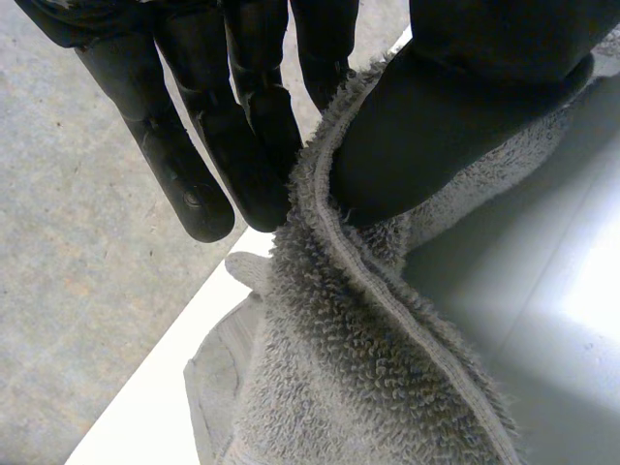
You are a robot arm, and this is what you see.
Seen from the camera, point column 100, row 204 lies at a depth of 57.8 cm.
The real-world distance between point column 79, row 364 and point column 123, row 182 is approximately 28.9 cm.
Point column 71, row 339 and point column 93, row 206 sit about 20.5 cm from each other.
Point column 71, row 339 is at a depth of 57.3 cm.
Point column 93, row 206 is at a depth of 57.4 cm.
The segment joining point column 100, row 204 and point column 127, row 197 has a length of 4.0 cm.
